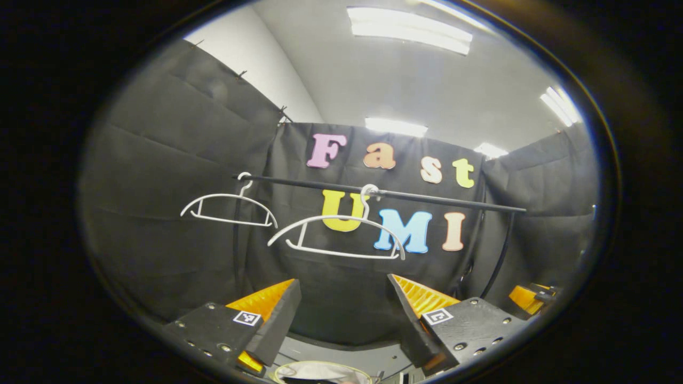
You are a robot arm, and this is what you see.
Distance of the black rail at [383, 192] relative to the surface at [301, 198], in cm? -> Looks like 84.1 cm.
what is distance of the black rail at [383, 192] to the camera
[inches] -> It's 13.2 in away.
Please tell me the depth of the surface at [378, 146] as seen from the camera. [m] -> About 1.118 m from the camera.
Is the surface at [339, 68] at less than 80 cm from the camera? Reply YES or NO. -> NO.
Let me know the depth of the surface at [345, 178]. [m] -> Maybe 1.122 m.
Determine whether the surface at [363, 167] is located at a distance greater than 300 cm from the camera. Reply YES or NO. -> NO.
